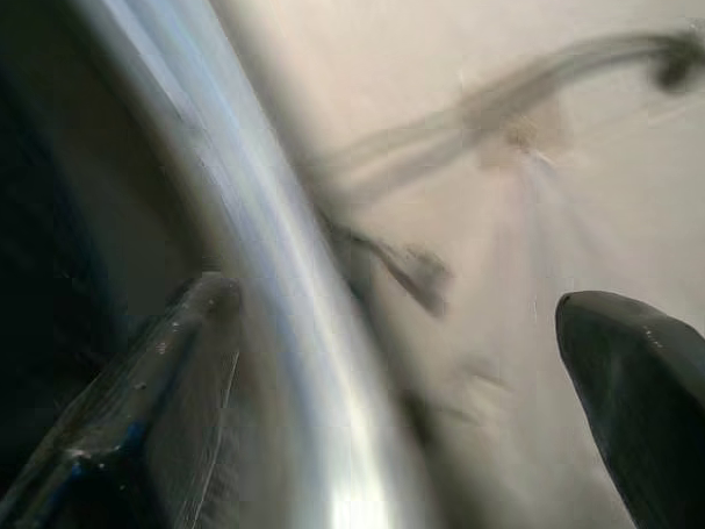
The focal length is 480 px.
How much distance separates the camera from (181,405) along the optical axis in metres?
0.07

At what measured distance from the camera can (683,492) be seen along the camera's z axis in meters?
0.06

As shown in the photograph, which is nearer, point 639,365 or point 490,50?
point 639,365

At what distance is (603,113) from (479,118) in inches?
3.97

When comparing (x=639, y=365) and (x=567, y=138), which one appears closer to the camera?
(x=639, y=365)

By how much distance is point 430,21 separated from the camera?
0.40 metres

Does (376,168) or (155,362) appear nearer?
(155,362)

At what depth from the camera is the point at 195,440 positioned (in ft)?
0.23

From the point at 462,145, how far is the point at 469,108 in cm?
3.2

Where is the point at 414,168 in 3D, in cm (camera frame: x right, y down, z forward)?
(5.7, -9.0, 43.7)

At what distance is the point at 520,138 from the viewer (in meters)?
0.41

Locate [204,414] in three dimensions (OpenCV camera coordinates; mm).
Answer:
(-23, 24, 75)

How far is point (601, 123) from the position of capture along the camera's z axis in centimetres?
39.2

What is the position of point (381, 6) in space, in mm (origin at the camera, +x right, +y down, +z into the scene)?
(25, -224, 404)

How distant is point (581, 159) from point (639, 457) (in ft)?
1.26

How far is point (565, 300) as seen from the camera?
101mm

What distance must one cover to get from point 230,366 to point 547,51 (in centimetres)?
40.5

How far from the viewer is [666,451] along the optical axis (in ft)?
0.22

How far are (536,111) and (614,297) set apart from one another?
14.23 inches

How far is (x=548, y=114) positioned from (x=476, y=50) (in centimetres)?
8.3

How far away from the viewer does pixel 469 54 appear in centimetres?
40.5
